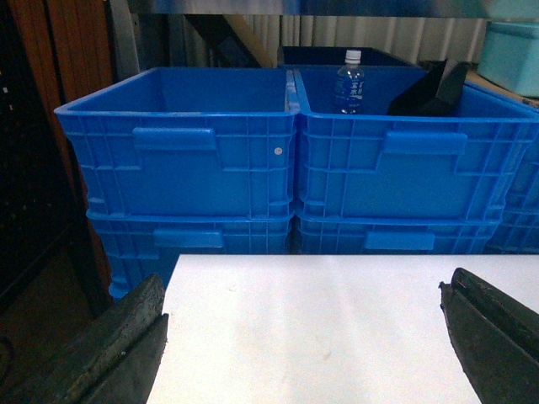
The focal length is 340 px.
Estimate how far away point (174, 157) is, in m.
0.446
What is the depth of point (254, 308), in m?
0.421
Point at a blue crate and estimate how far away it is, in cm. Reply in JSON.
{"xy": [362, 236], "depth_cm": 51.5}
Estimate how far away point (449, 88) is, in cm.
61.0
